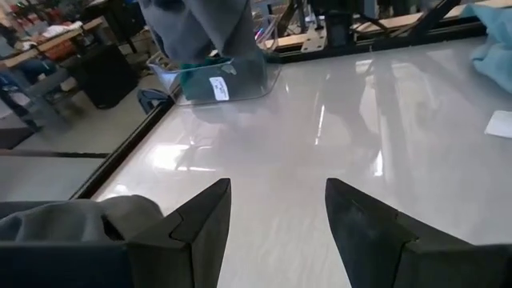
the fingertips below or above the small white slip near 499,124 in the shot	Below.
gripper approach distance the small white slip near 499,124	7.8 in.
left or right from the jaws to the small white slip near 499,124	Right.
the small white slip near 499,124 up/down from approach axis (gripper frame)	Down: 0.9 in.
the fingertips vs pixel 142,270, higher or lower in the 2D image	Higher.
